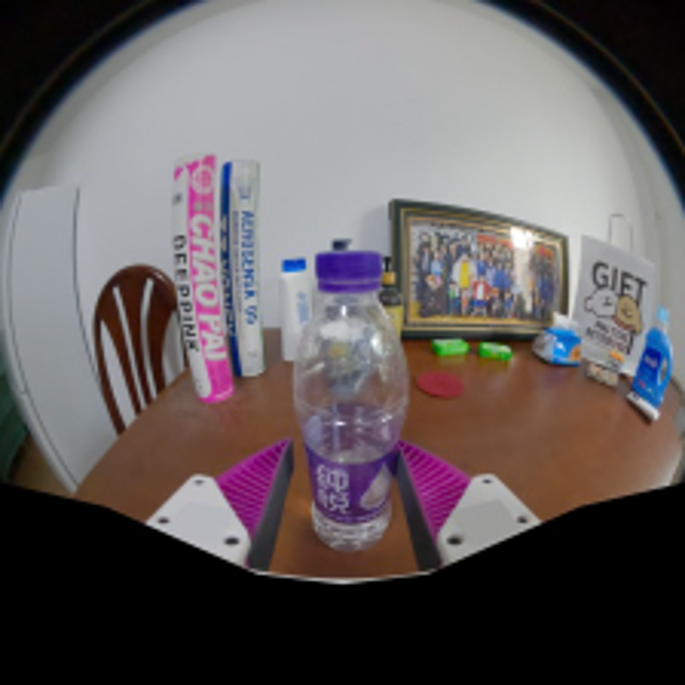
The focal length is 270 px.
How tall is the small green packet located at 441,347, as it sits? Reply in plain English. Its top is 0.9 inches up.
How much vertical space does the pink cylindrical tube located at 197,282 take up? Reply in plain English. It's 14.4 inches tall.
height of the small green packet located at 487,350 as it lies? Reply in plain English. It's 0.9 inches tall.
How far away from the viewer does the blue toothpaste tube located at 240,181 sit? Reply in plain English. Maybe 13.7 inches.
